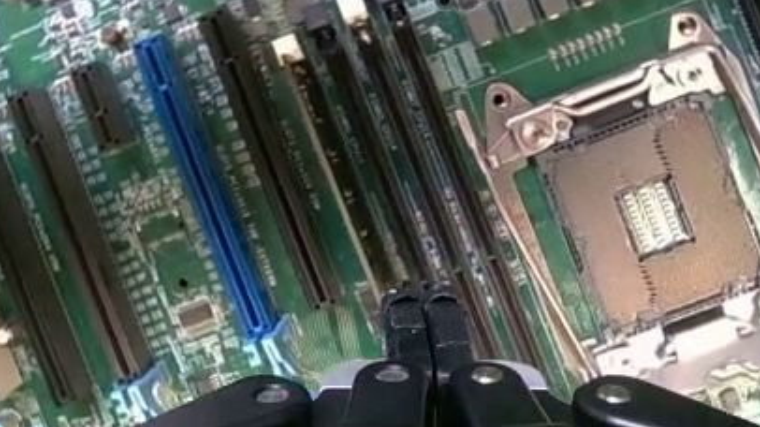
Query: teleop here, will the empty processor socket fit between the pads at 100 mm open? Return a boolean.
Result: True
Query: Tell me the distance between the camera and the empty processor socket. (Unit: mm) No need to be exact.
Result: About 211 mm.
